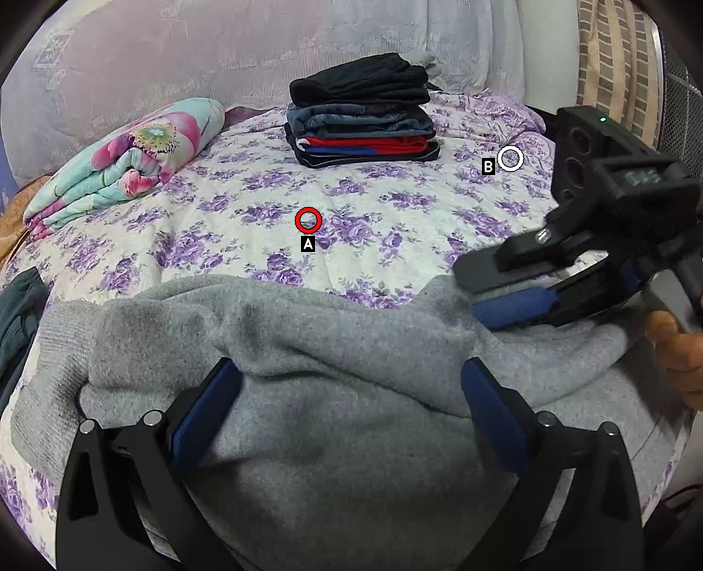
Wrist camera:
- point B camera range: 0.492 meters
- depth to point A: 0.254 meters
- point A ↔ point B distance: 0.533 meters
